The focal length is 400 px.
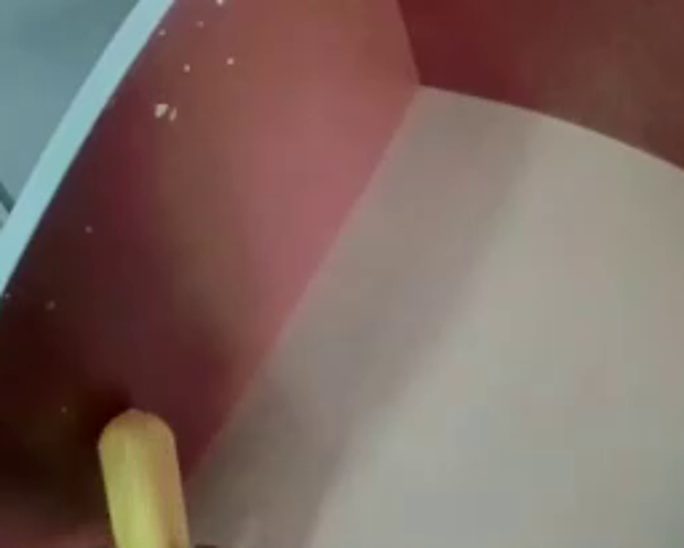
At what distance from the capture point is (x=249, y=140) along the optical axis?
0.314 ft

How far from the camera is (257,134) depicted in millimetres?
98

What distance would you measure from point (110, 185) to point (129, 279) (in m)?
0.02

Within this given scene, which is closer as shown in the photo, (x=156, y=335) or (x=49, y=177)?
(x=49, y=177)

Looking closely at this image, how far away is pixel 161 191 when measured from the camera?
0.08 metres

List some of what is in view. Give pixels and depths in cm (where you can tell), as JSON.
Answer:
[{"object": "open drawer", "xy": [575, 485]}, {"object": "yellow screwdriver", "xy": [142, 538], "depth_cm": 8.0}]

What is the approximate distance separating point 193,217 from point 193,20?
41mm

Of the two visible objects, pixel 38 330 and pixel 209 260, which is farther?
pixel 209 260

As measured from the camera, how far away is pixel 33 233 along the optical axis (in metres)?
0.06

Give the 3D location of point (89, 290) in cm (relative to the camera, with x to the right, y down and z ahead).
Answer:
(-4.8, 0.2, 6.8)

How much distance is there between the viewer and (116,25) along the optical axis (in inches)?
15.55

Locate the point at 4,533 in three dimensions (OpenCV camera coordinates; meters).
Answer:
(-0.077, 0.064, 0.061)

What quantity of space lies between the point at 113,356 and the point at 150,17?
0.233 ft

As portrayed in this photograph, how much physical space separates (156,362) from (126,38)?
0.239 feet

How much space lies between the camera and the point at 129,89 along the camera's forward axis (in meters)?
0.06

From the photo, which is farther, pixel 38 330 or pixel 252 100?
pixel 252 100

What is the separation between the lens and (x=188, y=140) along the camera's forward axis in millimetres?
79

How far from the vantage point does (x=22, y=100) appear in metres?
0.32
